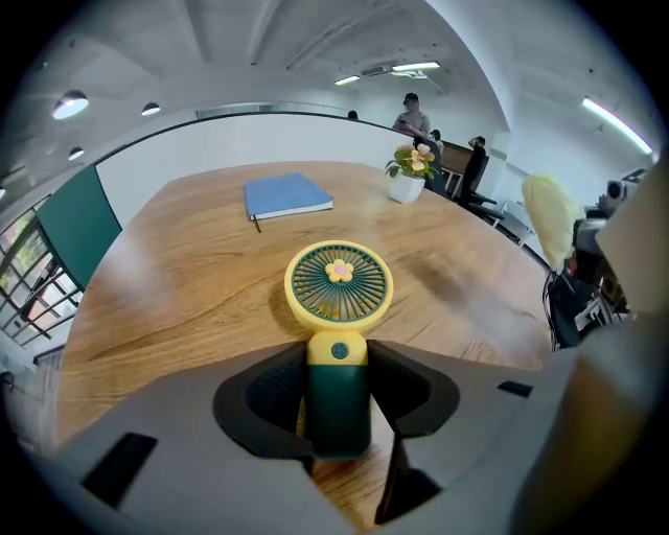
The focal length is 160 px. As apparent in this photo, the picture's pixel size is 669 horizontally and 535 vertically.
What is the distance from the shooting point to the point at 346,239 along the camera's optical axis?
8.60 inches

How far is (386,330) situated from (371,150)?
1.057 metres

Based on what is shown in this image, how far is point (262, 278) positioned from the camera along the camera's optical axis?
0.504 feet

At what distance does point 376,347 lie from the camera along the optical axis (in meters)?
0.084

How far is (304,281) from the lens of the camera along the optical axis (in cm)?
11.0

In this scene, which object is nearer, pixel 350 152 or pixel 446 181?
pixel 350 152

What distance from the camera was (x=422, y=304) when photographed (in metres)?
0.151

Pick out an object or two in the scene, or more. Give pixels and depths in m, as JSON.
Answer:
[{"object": "small hand fan", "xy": [339, 291], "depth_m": 0.108}]

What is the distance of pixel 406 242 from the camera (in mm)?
235

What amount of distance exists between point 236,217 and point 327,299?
232 mm

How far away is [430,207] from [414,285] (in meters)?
0.348

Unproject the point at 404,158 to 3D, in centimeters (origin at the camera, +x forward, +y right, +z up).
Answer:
(31.2, 16.4, 25.6)

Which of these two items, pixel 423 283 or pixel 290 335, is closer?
pixel 290 335

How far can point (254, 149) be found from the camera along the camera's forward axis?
562mm

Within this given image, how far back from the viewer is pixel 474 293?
0.565ft

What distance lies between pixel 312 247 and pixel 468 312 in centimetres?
18.8

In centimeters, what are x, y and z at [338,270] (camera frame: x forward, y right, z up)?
(11.3, 0.3, -0.2)

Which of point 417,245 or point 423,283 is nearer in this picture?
point 423,283
